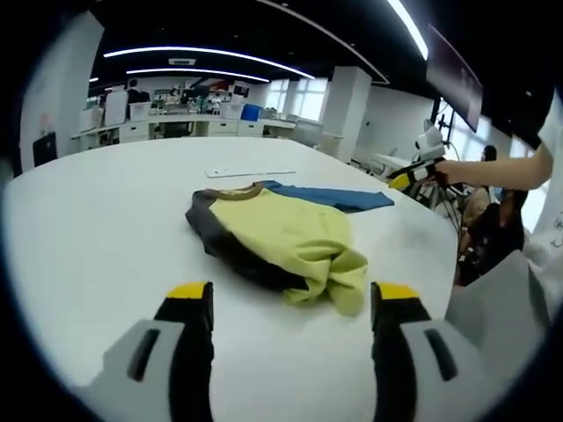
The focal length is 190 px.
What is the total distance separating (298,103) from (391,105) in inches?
125.88

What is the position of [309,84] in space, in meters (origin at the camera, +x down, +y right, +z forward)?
(-4.189, 0.651, 5.366)

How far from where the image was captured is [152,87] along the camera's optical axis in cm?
400.5

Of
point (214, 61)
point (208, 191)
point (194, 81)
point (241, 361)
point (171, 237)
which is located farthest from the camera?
point (194, 81)

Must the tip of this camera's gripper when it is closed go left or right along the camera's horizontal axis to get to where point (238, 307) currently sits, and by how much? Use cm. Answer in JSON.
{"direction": "left", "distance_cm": 5.5}

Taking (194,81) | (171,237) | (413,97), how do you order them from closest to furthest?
(171,237), (413,97), (194,81)

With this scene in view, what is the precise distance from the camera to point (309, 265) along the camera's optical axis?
18.7cm

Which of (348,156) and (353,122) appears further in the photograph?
(348,156)

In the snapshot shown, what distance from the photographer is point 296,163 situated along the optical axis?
0.735 meters

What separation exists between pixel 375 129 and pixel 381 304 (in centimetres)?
551.0

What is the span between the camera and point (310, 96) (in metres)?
5.399

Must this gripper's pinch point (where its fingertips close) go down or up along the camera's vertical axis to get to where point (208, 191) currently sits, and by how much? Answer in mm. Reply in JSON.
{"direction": "up", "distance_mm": 84}

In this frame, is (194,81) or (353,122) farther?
(194,81)

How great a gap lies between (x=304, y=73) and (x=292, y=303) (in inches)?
257.97

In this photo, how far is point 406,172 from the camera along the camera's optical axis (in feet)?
1.214

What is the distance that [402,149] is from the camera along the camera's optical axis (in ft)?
13.404

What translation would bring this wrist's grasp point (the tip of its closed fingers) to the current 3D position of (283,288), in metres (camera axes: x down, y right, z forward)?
(0.045, -0.005, 0.077)

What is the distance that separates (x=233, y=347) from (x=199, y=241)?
168 mm

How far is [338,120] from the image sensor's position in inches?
160.83

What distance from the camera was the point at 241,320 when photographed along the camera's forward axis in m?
0.166

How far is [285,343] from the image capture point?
0.153 m

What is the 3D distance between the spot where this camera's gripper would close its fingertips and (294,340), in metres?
0.095

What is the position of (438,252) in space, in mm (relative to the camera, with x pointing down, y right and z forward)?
(119, 383, 355)

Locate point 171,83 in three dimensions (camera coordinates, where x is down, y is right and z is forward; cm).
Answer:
(-428.7, -409.7, 436.0)

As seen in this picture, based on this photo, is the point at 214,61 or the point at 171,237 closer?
the point at 171,237

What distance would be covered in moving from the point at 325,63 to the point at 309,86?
137.1 centimetres

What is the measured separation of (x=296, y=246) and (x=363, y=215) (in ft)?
0.991
